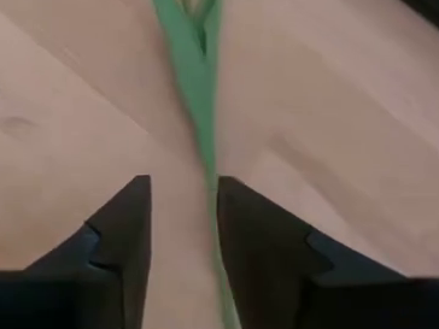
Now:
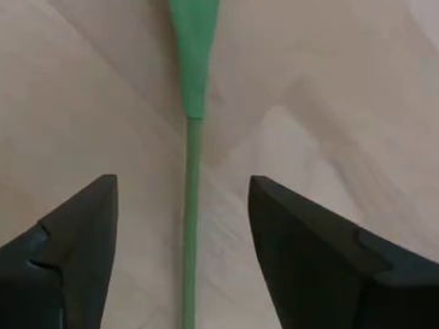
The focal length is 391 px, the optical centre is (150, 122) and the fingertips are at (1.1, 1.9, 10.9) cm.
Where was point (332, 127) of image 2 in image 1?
[308, 160]
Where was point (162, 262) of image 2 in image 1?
[205, 268]
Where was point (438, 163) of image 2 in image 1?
[399, 180]
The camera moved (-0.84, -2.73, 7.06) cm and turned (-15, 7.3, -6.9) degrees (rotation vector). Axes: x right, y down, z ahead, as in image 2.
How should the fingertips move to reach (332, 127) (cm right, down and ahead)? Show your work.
Same point in image 1: (308, 160)
Lens distortion: small
Corrected for the turn = (308, 160) rotated by (15, -7.3, 6.9) degrees = (254, 73)
Disparity in x = 254 - 332 = -78 px
Pixels from centre = 254 - 150 = 104 px
Depth = (focal length * move right - pixels from centre * move ahead) / disparity = (391 * (-0.84) - 104 * 7.06) / (-78) = (-328.44 - 734.24) / (-78) = -1062.68 / (-78) = 13.6 cm
Right of the camera = (x - centre x) * depth / focal length = (332 - 150) * 13.6 / 391 = 6.3 cm
Down from the camera = (y - centre y) * depth / focal length = (127 - 122) * 13.6 / 391 = 0.2 cm
From the fingertips = (right, down, depth) - fingertips = (6.3, 0.2, 13.6) - (1.1, 1.9, 10.9) = (5.2, -1.7, 2.7) cm
Between the fingers? no
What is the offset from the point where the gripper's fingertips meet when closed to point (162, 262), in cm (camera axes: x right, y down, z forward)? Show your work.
Same point in image 1: (205, 268)
Lens distortion: small
Corrected for the turn = (205, 268) rotated by (15, -7.3, 6.9) degrees = (142, 161)
Disparity in y = 161 - 262 = -101 px
Pixels from centre = 161 - 122 = 39 px
Depth = (focal length * move down - pixels from centre * move ahead) / disparity = (391 * (-2.73) - 39 * 7.06) / (-101) = (-1067.43 - 275.34) / (-101) = -1342.77 / (-101) = 13.3 cm
Right of the camera = (x - centre x) * depth / focal length = (162 - 150) * 13.3 / 391 = 0.4 cm
Down from the camera = (y - centre y) * depth / focal length = (262 - 122) * 13.3 / 391 = 4.8 cm
From the fingertips = (right, down, depth) - fingertips = (0.4, 4.8, 13.3) - (1.1, 1.9, 10.9) = (-0.7, 2.9, 2.4) cm
Between the fingers? no
